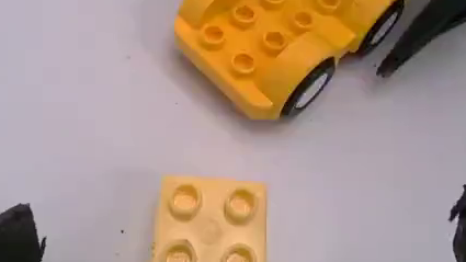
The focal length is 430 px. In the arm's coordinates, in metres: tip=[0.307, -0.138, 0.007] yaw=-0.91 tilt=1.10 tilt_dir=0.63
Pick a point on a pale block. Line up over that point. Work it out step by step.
Pale block: at (207, 253)
Spot straight below the gripper: (241, 256)
Gap right in the image ≈ -0.009 m
Gap up in the image ≈ 0.001 m
Image right, in the arm's axes = (cos(yaw), sin(yaw)) = (cos(-0.91), sin(-0.91)) = (0.614, -0.790)
Image up, in the arm's axes = (-sin(yaw), cos(yaw)) = (0.790, 0.614)
Move = gap right × image right + gap up × image up = -0.009 × (0.614, -0.790) + 0.001 × (0.790, 0.614) = (-0.005, 0.008) m
Goal = tip + move = (0.307, -0.138) + (-0.005, 0.008) = (0.302, -0.130) m
Distance to move = √((-0.005)² + 0.008²) = 0.009 m
Lined up to begin with (within 0.02 m)? 0.009 < 0.02, so yes
